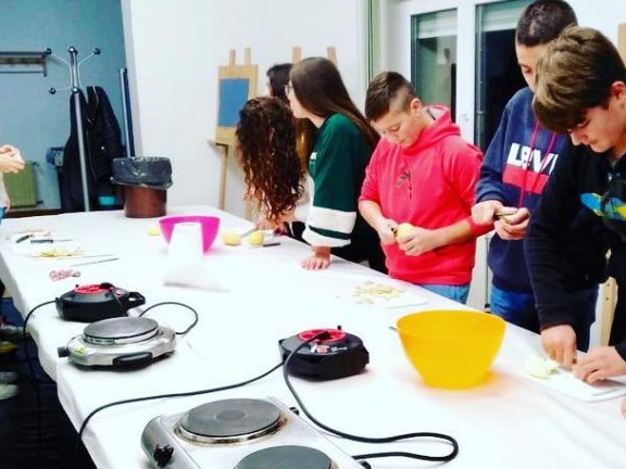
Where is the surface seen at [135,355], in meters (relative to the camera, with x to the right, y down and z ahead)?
(-0.35, 0.24, 1.62)

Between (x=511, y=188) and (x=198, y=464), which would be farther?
(x=511, y=188)

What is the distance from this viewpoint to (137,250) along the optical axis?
297cm

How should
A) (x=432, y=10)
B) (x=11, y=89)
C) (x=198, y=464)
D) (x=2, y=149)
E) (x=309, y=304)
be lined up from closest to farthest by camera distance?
(x=198, y=464)
(x=309, y=304)
(x=2, y=149)
(x=432, y=10)
(x=11, y=89)

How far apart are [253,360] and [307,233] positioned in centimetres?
107

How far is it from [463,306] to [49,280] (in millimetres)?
1251

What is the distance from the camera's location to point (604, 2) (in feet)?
11.1

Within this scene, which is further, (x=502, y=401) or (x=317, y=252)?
(x=317, y=252)

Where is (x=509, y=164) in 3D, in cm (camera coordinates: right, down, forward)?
(55, -20, 226)

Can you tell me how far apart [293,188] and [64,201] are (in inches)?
174

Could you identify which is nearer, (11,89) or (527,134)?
(527,134)

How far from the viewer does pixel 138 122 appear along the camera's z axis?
18.2ft

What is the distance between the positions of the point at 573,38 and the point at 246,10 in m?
4.38

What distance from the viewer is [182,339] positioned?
1839 millimetres

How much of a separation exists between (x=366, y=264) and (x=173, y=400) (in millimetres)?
1495

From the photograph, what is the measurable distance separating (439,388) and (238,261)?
54.5 inches

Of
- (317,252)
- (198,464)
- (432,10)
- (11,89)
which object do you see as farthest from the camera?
(11,89)

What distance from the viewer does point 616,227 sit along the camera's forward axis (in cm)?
164

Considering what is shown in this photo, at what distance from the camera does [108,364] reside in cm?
162

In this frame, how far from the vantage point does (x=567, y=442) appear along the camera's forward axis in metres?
1.21

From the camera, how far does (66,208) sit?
6.90m

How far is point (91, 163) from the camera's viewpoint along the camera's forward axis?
6.21 metres

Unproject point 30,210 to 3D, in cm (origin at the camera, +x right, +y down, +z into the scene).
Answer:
(-300, -25, 891)
